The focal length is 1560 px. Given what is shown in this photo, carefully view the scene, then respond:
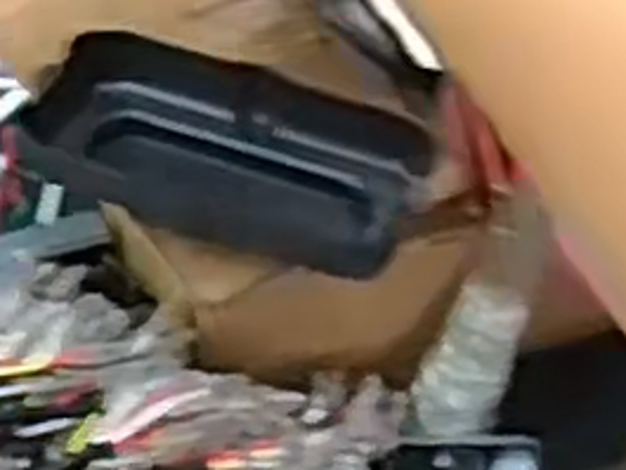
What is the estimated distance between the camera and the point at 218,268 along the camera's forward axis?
1.383 ft

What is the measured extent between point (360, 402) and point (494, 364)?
1.67 inches

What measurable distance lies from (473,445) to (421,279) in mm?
57

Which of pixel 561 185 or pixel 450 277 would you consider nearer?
pixel 561 185

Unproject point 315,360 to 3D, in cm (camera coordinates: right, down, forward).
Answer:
(0.1, 3.7, 46.2)

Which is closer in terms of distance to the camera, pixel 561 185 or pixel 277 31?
pixel 561 185

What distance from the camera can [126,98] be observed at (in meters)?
0.445

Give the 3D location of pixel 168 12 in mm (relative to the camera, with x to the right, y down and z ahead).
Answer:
(-46, -70, 495)

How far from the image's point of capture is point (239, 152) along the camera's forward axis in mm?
442

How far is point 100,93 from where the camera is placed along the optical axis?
0.445 meters

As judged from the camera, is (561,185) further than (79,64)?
No

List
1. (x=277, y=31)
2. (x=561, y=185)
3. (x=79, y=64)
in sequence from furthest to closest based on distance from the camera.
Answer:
(x=277, y=31) > (x=79, y=64) > (x=561, y=185)

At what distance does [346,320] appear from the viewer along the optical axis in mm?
455

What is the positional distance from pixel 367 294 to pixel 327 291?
0.038 feet

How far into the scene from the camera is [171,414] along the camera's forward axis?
389 mm

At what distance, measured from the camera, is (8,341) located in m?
0.416

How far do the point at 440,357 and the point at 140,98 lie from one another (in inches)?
4.73

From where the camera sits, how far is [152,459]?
1.281 ft

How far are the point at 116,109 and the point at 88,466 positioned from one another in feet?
0.383

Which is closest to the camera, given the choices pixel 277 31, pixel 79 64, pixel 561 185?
pixel 561 185

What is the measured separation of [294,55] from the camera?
49.1 centimetres

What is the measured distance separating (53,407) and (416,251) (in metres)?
0.113

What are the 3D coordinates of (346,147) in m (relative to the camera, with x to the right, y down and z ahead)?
(0.009, -0.024, 0.436)
